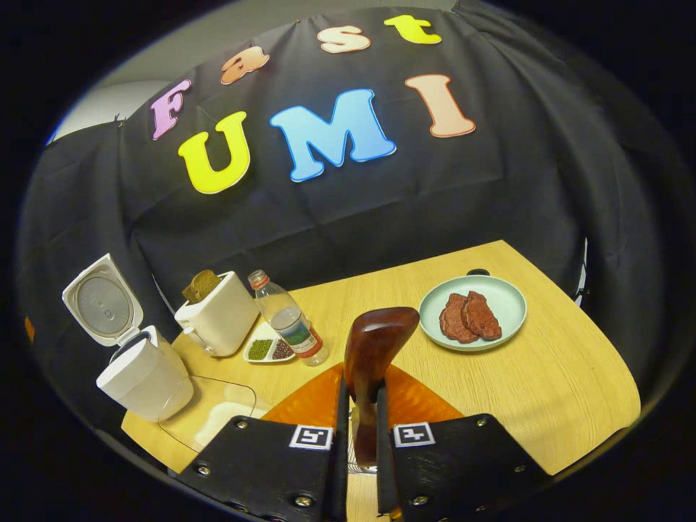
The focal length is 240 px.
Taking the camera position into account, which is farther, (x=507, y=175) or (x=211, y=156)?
(x=211, y=156)

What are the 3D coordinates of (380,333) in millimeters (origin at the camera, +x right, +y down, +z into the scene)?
(13, 33, 88)

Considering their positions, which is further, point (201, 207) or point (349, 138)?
point (201, 207)

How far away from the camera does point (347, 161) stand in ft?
2.254

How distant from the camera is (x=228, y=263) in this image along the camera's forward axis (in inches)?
34.61

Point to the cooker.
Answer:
(145, 377)

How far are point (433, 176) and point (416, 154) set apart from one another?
0.099m

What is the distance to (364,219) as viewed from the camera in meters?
0.759

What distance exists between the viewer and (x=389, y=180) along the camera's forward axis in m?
0.693

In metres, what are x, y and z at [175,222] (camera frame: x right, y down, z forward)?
(-0.757, -0.192, 0.799)

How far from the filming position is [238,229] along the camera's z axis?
81.6 centimetres

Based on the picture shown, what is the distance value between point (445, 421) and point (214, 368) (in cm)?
61.9

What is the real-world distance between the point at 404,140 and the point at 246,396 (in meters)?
0.881

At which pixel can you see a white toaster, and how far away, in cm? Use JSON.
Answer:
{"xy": [217, 316], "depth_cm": 49.7}

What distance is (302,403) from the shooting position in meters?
0.088

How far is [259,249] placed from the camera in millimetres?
844

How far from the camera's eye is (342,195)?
0.736 metres

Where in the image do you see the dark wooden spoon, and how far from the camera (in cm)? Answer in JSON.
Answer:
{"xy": [374, 341], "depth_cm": 8.9}

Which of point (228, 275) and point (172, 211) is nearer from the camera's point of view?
point (228, 275)

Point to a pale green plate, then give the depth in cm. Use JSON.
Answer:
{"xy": [503, 293], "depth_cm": 38.1}

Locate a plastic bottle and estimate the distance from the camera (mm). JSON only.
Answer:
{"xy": [290, 318], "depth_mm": 369}

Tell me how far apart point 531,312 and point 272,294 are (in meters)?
0.466
